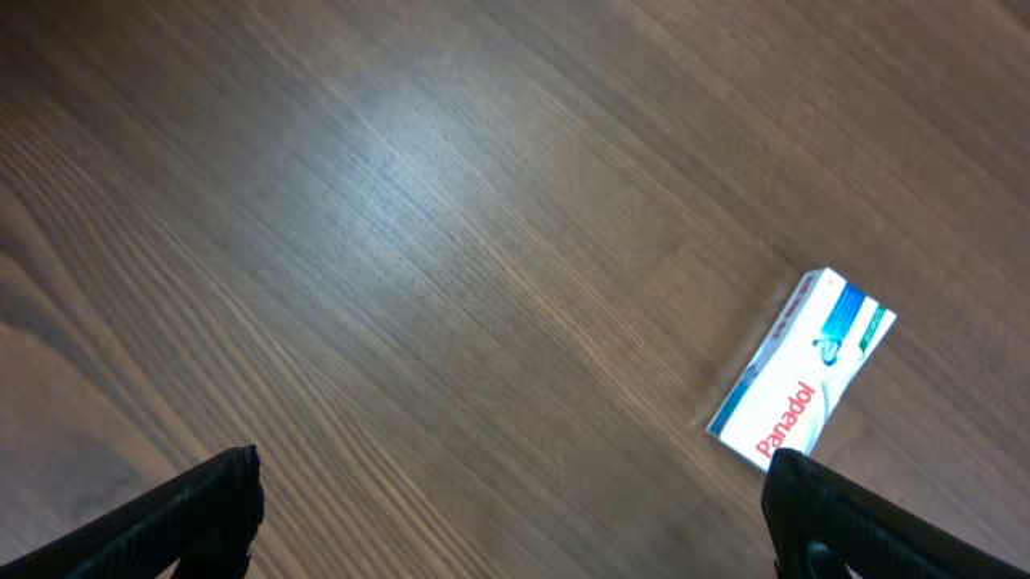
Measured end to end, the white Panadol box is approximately 11.9 cm.
